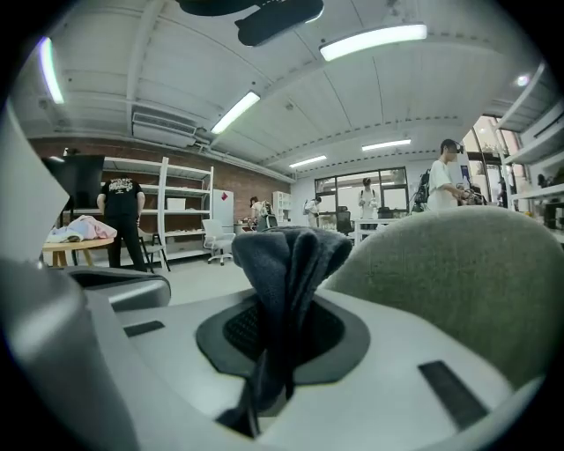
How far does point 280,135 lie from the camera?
2.971 m

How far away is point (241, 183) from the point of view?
3981 mm

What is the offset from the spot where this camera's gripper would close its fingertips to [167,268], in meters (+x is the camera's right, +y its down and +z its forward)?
(-1.964, 0.742, 1.639)

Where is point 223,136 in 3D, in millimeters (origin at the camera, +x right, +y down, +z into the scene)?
(-1346, -1874, 2476)

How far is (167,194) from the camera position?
223.2cm

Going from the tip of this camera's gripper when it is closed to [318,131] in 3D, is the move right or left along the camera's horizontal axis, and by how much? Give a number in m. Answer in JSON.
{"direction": "right", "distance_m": 0.824}

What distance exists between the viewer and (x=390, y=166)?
3.642 metres

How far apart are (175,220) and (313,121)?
3.705 m

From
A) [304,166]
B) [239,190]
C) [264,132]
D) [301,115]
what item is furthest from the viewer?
[304,166]

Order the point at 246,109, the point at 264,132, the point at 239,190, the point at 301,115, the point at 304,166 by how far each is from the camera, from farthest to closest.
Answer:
the point at 304,166
the point at 239,190
the point at 264,132
the point at 301,115
the point at 246,109

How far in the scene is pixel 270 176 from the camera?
5001mm

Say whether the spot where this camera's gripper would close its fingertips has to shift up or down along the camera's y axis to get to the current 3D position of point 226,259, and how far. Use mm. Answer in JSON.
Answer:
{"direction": "down", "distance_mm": 755}

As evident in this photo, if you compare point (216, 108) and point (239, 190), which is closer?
point (216, 108)

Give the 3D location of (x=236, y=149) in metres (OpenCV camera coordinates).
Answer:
(-1.409, -2.112, 3.495)

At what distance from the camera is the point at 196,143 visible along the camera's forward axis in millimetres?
2424

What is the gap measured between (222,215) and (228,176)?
4.607 ft

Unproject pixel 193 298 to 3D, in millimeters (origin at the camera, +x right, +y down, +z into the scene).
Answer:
(-1022, 864, 1194)

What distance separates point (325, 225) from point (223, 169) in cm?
422.2

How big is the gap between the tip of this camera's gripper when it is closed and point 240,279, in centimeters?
192.7

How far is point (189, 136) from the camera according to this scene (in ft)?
7.022

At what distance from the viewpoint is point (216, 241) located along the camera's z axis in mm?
2299

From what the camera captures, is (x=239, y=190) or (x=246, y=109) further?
(x=239, y=190)

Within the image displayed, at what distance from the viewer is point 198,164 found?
9.448 feet

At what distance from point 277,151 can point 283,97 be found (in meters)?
2.030

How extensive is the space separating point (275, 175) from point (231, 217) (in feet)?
8.385

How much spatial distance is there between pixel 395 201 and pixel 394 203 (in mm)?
97

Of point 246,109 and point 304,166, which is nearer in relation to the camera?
point 246,109
